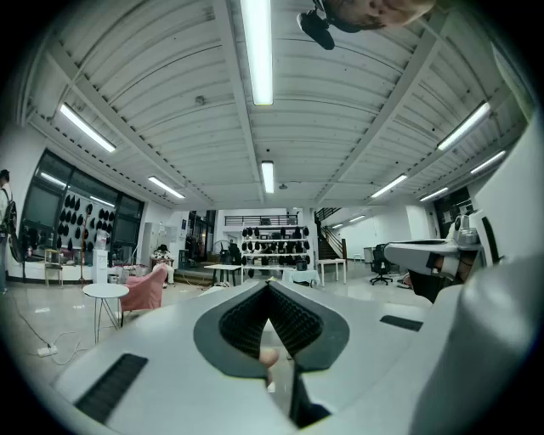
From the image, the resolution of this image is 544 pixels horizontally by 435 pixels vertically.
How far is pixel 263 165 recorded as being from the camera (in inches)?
80.57

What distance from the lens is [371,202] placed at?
4.199 meters

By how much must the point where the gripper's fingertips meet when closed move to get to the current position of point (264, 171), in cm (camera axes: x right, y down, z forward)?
(-8.8, -89.7, 212.0)

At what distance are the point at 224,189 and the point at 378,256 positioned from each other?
4.813 m

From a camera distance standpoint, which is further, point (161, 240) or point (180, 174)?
point (161, 240)

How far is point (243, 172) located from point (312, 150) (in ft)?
5.202

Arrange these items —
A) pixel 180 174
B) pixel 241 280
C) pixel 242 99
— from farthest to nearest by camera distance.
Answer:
pixel 241 280
pixel 180 174
pixel 242 99

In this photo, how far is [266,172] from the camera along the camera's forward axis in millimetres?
2246

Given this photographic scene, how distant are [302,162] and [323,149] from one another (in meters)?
0.544

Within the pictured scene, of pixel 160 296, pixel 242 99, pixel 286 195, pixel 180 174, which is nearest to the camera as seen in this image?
pixel 242 99

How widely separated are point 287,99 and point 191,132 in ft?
5.004

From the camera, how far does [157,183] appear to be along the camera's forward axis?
2297mm

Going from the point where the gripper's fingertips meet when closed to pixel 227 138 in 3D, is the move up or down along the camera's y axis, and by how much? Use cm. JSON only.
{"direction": "up", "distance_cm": 137.1}

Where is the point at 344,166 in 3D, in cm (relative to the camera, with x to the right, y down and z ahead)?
(164.6, -113.3, 245.0)

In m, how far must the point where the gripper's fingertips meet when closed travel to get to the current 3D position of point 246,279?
4.168

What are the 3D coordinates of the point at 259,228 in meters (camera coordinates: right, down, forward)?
(-0.289, 0.337, 3.840)

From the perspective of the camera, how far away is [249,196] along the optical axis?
14.040 ft

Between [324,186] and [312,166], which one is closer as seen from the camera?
[312,166]

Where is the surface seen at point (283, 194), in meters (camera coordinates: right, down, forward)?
(0.477, -0.769, 4.233)

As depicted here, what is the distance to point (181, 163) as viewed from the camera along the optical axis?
2.346 m

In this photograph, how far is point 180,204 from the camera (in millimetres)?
4583

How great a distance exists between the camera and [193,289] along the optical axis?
9.714 feet

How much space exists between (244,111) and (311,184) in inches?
108.01

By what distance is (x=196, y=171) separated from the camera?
2.689 m

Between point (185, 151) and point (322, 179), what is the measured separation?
3.242 meters

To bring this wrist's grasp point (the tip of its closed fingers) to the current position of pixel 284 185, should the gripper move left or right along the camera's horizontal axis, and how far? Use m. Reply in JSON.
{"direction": "right", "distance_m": 0.331}

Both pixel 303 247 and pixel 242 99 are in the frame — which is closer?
pixel 242 99
